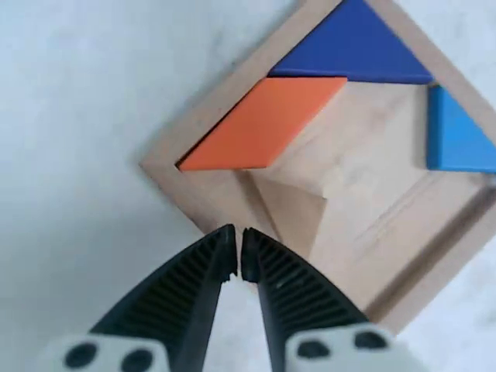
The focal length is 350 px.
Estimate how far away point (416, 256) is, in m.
0.156
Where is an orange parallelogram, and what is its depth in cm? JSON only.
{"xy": [263, 125], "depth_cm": 14.5}
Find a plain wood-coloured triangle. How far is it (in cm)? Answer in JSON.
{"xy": [298, 213], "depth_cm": 15.4}
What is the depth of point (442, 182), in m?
0.158
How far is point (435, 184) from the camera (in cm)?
15.7
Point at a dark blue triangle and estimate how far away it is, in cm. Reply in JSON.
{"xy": [353, 46], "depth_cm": 14.8}
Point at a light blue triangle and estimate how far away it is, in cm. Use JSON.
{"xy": [457, 132], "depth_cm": 14.9}
